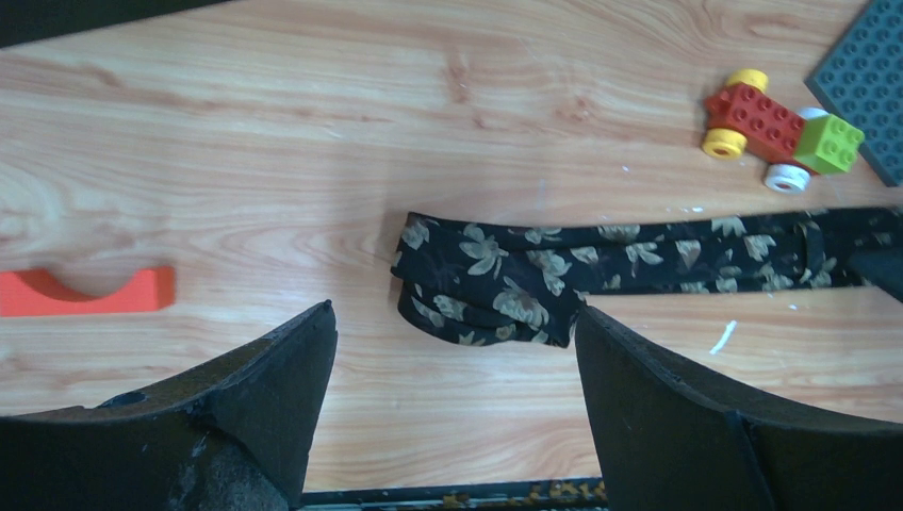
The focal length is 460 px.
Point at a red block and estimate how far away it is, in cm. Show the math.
Location: (744, 112)
Endpoints: (711, 96), (796, 146)
Size in pixels = √((796 − 711)² + (146 − 96)²) = 99 px
Physical size ≈ 7.5 cm
Depth = focal length × physical size ÷ size in pixels = 460 × 7.5 ÷ 99 = 34.8 cm
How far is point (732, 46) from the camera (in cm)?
35.5
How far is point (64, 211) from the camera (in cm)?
26.6
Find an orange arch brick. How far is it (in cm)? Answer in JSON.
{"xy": [35, 295], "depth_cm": 24.3}
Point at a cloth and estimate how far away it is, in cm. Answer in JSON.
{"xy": [499, 279], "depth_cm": 31.3}
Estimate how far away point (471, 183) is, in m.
0.318
